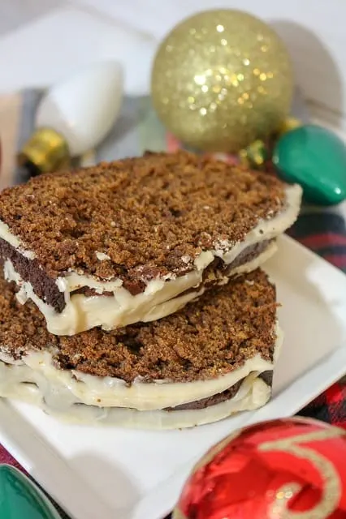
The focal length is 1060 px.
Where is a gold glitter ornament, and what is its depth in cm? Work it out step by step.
Location: (222, 81)
Opposite edges: (172, 131), (271, 29)
Apparent span = √((271 − 172)² + (131 − 29)²) = 142 px
Real span ≈ 6.0 cm
Depth = focal length × real span / apparent span = 1060 × 6.0 / 142 = 44.8 cm
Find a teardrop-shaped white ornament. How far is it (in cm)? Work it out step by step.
Location: (84, 105)
Opposite edges: (58, 132), (120, 65)
Apparent span = √((120 − 58)² + (132 − 65)²) = 91 px
Real span ≈ 4.0 cm
Depth = focal length × real span / apparent span = 1060 × 4.0 / 91 = 46.6 cm
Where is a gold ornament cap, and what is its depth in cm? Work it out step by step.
Location: (45, 152)
Opposite edges: (17, 159), (67, 146)
Apparent span = √((67 − 17)² + (159 − 146)²) = 52 px
Real span ≈ 2.2 cm
Depth = focal length × real span / apparent span = 1060 × 2.2 / 52 = 44.8 cm
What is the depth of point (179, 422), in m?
0.36
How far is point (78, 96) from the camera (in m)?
0.46
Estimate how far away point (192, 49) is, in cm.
44.2
